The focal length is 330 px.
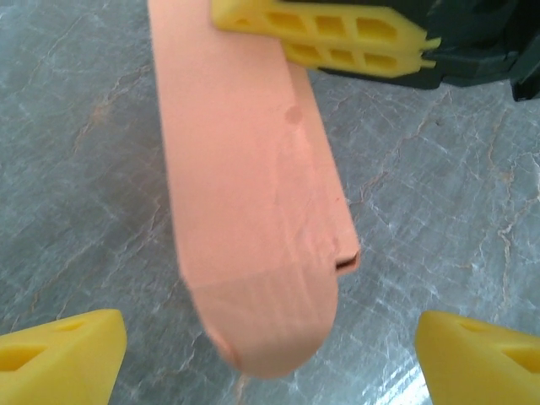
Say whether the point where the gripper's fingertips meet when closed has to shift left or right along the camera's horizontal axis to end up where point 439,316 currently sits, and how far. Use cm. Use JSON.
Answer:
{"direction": "right", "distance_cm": 4.3}

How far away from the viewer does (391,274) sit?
200 mm

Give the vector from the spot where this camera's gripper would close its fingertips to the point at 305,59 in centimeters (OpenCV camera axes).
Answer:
(1.1, -8.0, 1.0)

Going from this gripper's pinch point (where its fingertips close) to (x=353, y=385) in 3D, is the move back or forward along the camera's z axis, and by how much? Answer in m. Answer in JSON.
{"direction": "forward", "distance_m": 0.081}

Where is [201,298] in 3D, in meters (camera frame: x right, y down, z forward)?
(-0.016, 0.024, 0.083)

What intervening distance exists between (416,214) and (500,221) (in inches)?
2.45

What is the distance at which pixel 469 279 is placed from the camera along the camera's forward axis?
0.673 ft

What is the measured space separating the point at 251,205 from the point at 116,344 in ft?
0.175

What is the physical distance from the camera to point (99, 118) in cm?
21.0

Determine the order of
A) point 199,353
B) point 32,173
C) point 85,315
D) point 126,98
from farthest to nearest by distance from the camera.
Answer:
point 126,98
point 32,173
point 199,353
point 85,315

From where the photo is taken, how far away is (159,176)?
201 millimetres

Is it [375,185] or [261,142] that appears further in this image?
[375,185]

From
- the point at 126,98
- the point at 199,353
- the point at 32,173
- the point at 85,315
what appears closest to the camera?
the point at 85,315

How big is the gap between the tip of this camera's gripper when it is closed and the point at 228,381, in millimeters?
94

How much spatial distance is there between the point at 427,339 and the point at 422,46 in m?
0.075

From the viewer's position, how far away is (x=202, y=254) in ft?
0.276

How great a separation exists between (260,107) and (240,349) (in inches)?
2.55

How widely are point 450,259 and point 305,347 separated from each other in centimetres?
16.4

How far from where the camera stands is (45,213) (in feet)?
0.603

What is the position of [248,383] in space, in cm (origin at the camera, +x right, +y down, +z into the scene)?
(-0.9, 9.2, 16.8)

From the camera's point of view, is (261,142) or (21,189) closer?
(261,142)

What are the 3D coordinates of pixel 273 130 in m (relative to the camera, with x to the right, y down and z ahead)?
(0.002, -0.020, 0.090)

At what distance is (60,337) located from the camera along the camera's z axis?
0.240 ft

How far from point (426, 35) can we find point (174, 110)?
6.7 centimetres

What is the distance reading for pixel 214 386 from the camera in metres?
0.165

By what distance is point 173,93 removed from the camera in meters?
0.098

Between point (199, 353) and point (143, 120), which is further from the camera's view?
point (143, 120)
